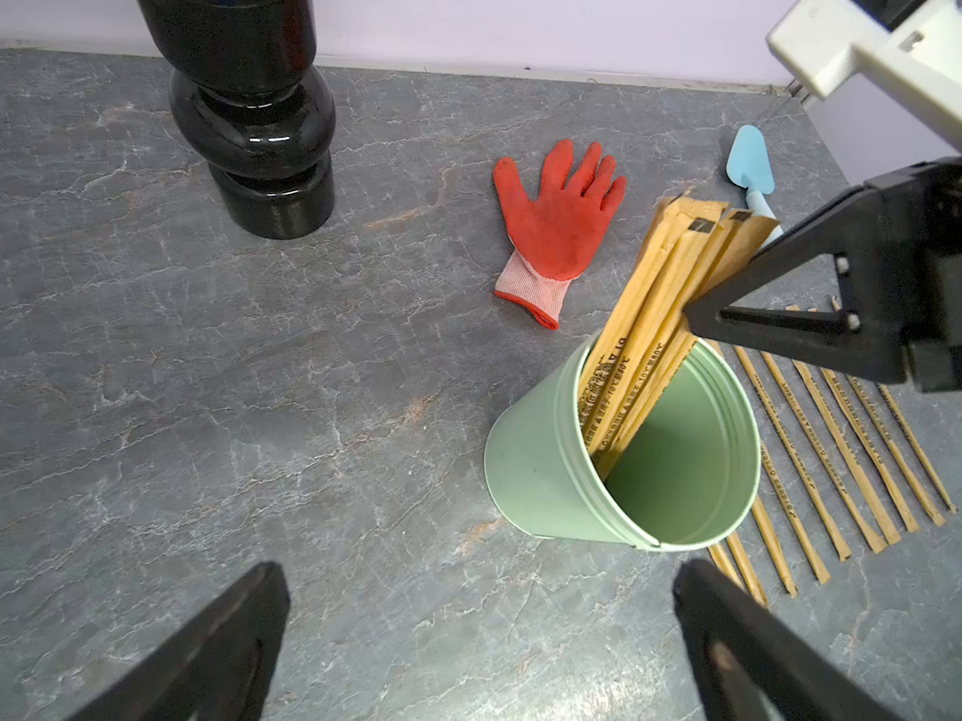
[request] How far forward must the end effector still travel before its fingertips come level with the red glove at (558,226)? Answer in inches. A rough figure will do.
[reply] 14in
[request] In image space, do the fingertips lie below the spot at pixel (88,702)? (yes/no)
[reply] no
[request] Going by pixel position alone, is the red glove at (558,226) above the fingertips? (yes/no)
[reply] yes
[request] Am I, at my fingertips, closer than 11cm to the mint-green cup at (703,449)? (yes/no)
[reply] no
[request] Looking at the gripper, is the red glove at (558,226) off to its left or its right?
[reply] right
